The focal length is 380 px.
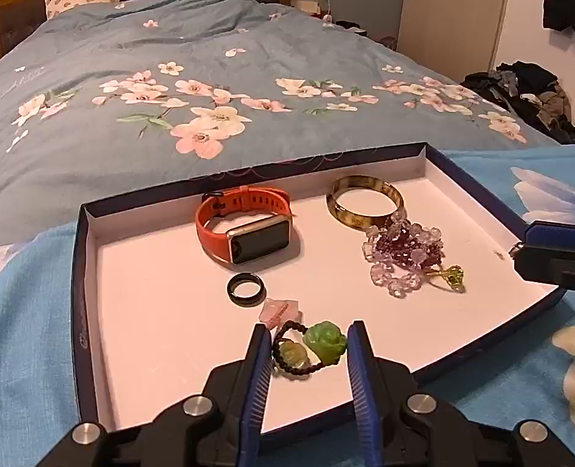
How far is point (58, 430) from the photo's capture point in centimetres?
14.3

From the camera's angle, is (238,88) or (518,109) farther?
(518,109)

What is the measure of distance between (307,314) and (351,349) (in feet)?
0.34

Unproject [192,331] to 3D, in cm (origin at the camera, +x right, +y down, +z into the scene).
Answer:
(-5.3, 5.4, 19.8)

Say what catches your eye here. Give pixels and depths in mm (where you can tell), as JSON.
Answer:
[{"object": "black ring", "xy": [246, 287]}, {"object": "green bead bracelet", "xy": [311, 346]}, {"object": "orange smartwatch", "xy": [246, 228], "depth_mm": 227}, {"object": "amber bangle", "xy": [364, 203]}, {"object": "purple bead bracelet", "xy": [403, 251]}]

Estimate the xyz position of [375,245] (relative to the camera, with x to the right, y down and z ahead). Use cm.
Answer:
(5.9, 0.8, 24.9)

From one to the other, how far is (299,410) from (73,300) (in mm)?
128

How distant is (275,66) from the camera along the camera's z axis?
91.3 cm

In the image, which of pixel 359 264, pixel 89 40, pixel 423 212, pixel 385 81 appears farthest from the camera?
pixel 89 40

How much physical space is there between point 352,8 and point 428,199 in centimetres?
237.2

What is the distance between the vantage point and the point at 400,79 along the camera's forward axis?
35.00 inches

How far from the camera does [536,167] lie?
372 mm

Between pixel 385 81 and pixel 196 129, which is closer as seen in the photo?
pixel 196 129

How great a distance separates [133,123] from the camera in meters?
0.48

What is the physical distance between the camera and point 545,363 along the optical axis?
7.10 inches

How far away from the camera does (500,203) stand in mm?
258

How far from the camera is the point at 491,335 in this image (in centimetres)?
17.0

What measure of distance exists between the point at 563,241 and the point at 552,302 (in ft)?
0.25
